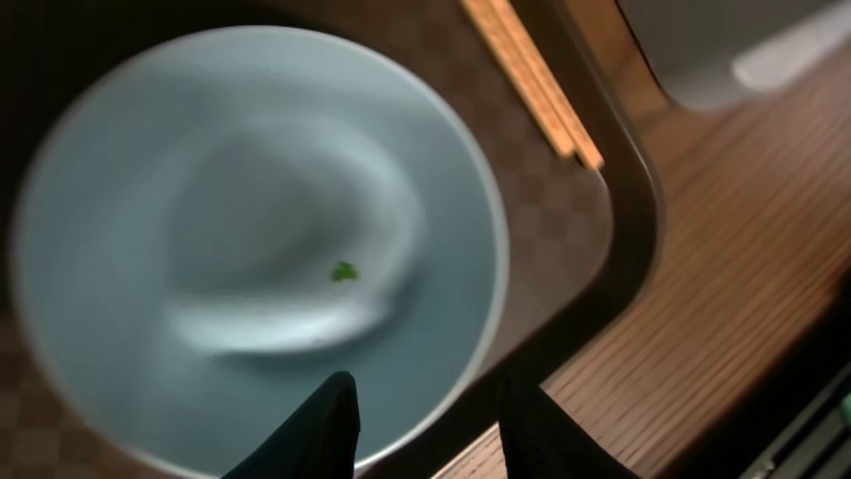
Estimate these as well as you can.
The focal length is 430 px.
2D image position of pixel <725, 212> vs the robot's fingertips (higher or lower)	Higher.
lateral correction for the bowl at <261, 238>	Left.
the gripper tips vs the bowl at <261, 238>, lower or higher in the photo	Lower.
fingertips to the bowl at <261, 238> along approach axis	0.066 m.
